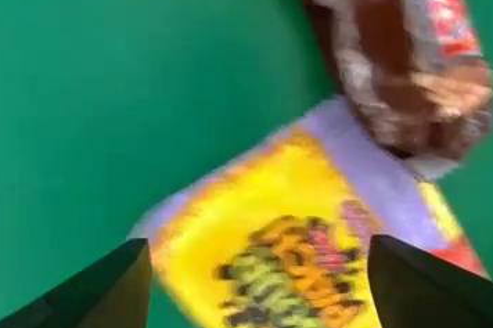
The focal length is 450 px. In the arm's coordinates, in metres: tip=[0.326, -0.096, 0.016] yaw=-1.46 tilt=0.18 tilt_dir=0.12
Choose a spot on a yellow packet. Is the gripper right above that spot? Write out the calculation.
Yellow packet: at (291, 278)
Going straight down, the gripper lands at: (252, 246)
Error right in the image ~ 0.011 m
Error up in the image ~ -0.009 m
Image right, in the arm's axes = (cos(yaw), sin(yaw)) = (cos(-1.46), sin(-1.46)) = (0.111, -0.994)
Image up, in the arm's axes = (-sin(yaw), cos(yaw)) = (0.994, 0.111)
Move = error right * image right + error up * image up = 0.011 * (0.111, -0.994) + (-0.009) * (0.994, 0.111) = (-0.008, -0.012) m
Goal = tip + move = (0.326, -0.096) + (-0.008, -0.012) = (0.318, -0.108) m
Distance to move = sqrt((-0.008)**2 + (-0.012)**2) = 0.014 m
Lined up (within 0.02 m)? 0.014 < 0.02, so yes
